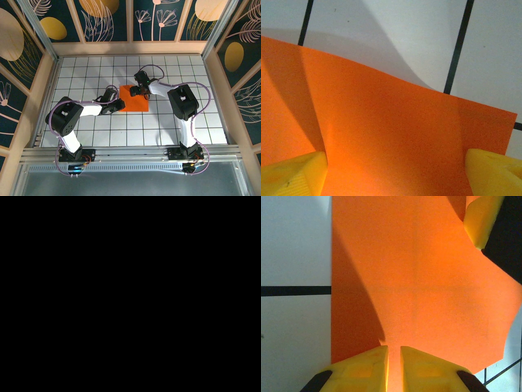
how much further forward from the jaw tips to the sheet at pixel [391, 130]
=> 1.1 centimeters.
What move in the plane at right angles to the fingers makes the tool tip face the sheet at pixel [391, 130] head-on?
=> Left by 0.2 centimeters / up by 1.2 centimeters.
